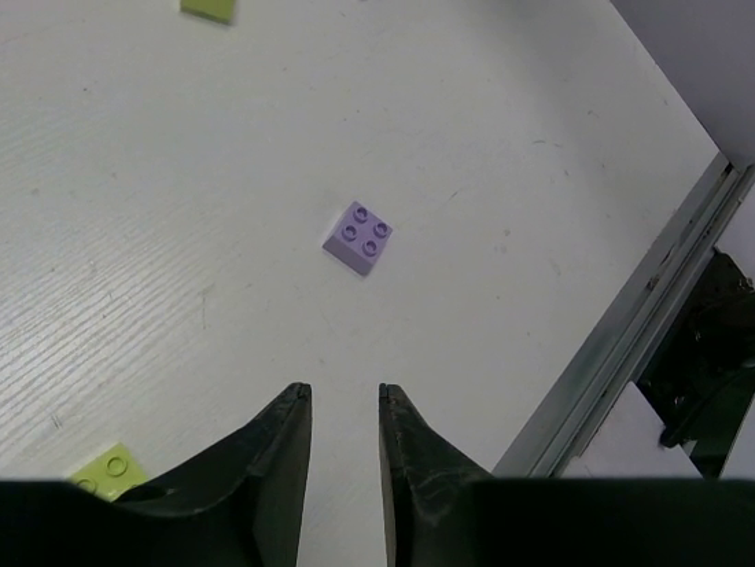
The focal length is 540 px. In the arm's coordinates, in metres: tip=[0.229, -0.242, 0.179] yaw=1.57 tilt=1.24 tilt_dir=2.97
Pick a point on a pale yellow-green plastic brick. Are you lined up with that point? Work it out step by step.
Pale yellow-green plastic brick: pixel (115, 472)
Where the gripper would land if lowered vertically: (221, 451)
Gap right in the image ≈ -0.052 m
Gap up in the image ≈ -0.014 m
Image right, in the arm's axes = (cos(yaw), sin(yaw)) = (cos(1.57), sin(1.57)) = (0.001, 1.000)
Image up, in the arm's axes = (-sin(yaw), cos(yaw)) = (-1.000, 0.001)
Move = gap right * image right + gap up * image up = -0.052 * (0.001, 1.000) + (-0.014) * (-1.000, 0.001) = (0.014, -0.052) m
Target = tip + move = (0.229, -0.242) + (0.014, -0.052) = (0.243, -0.294) m
Length of the move = sqrt(0.014^2 + (-0.052)^2) = 0.054 m
Lined up (within 0.02 m)? 0.054 >= 0.02, so no
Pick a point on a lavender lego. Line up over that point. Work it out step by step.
Lavender lego: pixel (360, 236)
Where the gripper would land if lowered vertically: (221, 451)
Gap right in the image ≈ 0.070 m
Gap up in the image ≈ 0.134 m
Image right, in the arm's axes = (cos(yaw), sin(yaw)) = (cos(1.57), sin(1.57)) = (0.001, 1.000)
Image up, in the arm's axes = (-sin(yaw), cos(yaw)) = (-1.000, 0.001)
Move = gap right * image right + gap up * image up = 0.070 * (0.001, 1.000) + 0.134 * (-1.000, 0.001) = (-0.134, 0.070) m
Target = tip + move = (0.229, -0.242) + (-0.134, 0.070) = (0.095, -0.172) m
Length of the move = sqrt((-0.134)^2 + 0.070^2) = 0.151 m
Lined up to begin with (within 0.02 m)? 0.151 >= 0.02, so no
